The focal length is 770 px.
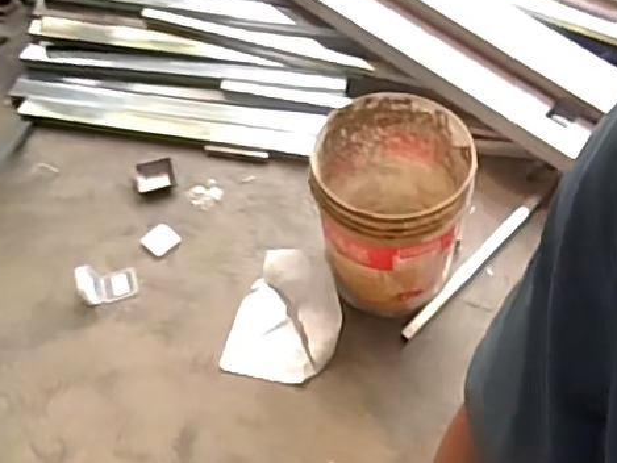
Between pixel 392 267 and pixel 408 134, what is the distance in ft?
1.00

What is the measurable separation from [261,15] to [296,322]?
2.897 feet

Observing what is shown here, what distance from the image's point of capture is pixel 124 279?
1.74 metres

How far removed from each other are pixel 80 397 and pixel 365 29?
1.09m

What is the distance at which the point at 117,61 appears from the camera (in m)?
2.10

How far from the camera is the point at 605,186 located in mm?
235

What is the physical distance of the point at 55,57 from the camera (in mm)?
2144

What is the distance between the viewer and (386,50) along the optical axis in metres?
1.92

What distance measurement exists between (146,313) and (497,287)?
75.8 cm

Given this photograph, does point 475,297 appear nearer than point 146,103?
Yes

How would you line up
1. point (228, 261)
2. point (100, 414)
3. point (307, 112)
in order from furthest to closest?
1. point (307, 112)
2. point (228, 261)
3. point (100, 414)

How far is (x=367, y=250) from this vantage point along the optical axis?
144.1 centimetres

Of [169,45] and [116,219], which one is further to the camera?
[169,45]

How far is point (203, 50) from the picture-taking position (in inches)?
80.61

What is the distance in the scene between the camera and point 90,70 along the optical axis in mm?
2106

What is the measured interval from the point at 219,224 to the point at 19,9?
1060mm

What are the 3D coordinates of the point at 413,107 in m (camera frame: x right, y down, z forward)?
(0.208, -0.246, 1.503)

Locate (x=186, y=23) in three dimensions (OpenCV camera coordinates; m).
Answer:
(-0.326, -0.562, 2.096)

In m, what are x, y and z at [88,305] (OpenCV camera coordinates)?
(-0.470, 0.159, 1.734)

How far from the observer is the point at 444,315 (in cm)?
164.3

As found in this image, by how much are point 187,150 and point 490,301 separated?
0.84m

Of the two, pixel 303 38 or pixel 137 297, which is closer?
pixel 137 297

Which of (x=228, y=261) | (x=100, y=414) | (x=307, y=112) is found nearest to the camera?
(x=100, y=414)
